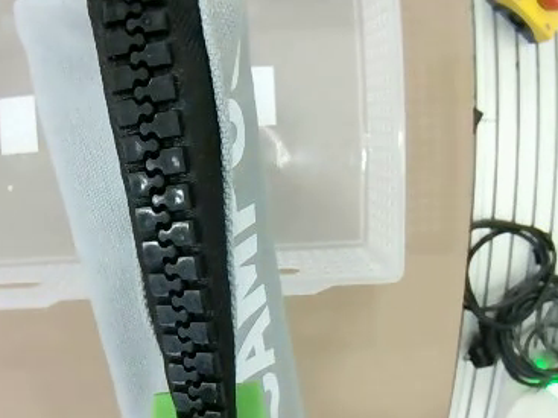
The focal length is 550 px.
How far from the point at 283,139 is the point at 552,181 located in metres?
0.367

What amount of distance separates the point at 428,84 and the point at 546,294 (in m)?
0.327

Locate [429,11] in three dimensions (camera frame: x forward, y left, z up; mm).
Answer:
(485, -145, 185)

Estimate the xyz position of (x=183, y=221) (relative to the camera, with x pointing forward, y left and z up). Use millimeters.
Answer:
(126, 22, -3)

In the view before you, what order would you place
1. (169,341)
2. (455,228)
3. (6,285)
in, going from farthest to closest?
(455,228), (6,285), (169,341)

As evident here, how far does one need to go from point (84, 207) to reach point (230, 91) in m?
0.064

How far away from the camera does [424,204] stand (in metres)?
0.503

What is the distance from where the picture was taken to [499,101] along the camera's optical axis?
0.599 meters

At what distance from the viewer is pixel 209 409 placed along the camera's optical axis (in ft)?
0.432

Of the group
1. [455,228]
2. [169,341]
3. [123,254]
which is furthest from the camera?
[455,228]

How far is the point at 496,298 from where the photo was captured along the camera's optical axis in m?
0.650

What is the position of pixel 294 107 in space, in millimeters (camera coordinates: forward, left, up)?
(470, -14, 87)

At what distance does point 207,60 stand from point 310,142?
0.354 metres

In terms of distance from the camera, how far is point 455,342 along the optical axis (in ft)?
1.738

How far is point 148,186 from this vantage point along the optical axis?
0.407 feet

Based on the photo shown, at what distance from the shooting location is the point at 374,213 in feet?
1.501

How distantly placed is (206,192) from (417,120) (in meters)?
0.401

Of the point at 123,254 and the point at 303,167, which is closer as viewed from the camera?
the point at 123,254

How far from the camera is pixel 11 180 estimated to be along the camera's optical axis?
445 mm

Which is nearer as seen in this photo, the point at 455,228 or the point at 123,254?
the point at 123,254

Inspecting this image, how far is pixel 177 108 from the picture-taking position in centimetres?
12.2

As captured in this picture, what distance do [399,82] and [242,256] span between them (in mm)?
266

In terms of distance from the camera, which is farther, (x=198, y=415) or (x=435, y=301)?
(x=435, y=301)
